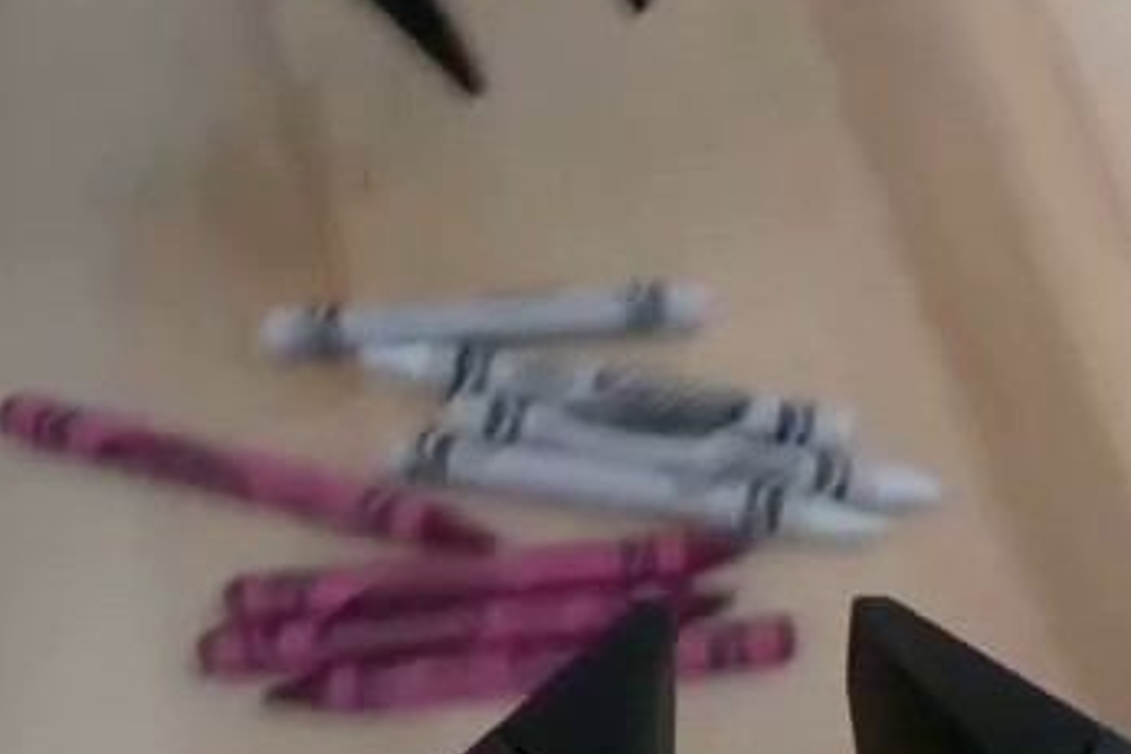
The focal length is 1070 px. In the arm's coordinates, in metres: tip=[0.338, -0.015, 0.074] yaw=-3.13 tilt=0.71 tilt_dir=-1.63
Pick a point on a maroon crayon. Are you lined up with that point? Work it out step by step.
Maroon crayon: pixel (667, 555)
Going straight down, the gripper lands at: (708, 715)
Error right in the picture ≈ -0.008 m
Error up in the picture ≈ 0.027 m
Picture right, in the arm's axes = (cos(yaw), sin(yaw)) = (cos(-3.13), sin(-3.13)) = (-1.000, -0.012)
Picture up, in the arm's axes = (-sin(yaw), cos(yaw)) = (0.012, -1.000)
Move = error right * picture right + error up * picture up = -0.008 * (-1.000, -0.012) + 0.027 * (0.012, -1.000) = (0.008, -0.027) m
New position = tip + move = (0.338, -0.015) + (0.008, -0.027) = (0.346, -0.042) m
Length of the move = sqrt(0.008^2 + (-0.027)^2) = 0.028 m
Lined up (within 0.02 m)? 0.028 >= 0.02, so no
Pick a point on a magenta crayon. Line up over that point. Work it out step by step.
Magenta crayon: pixel (93, 434)
Going straight down, the gripper lands at: (708, 715)
Error right in the picture ≈ -0.110 m
Error up in the picture ≈ 0.047 m
Picture right, in the arm's axes = (cos(yaw), sin(yaw)) = (cos(-3.13), sin(-3.13)) = (-1.000, -0.012)
Picture up, in the arm's axes = (-sin(yaw), cos(yaw)) = (0.012, -1.000)
Move = error right * picture right + error up * picture up = -0.110 * (-1.000, -0.012) + 0.047 * (0.012, -1.000) = (0.111, -0.046) m
New position = tip + move = (0.338, -0.015) + (0.111, -0.046) = (0.449, -0.061) m
Length of the move = sqrt(0.111^2 + (-0.046)^2) = 0.120 m
Lined up before moving (within 0.02 m)? 0.120 >= 0.02, so no
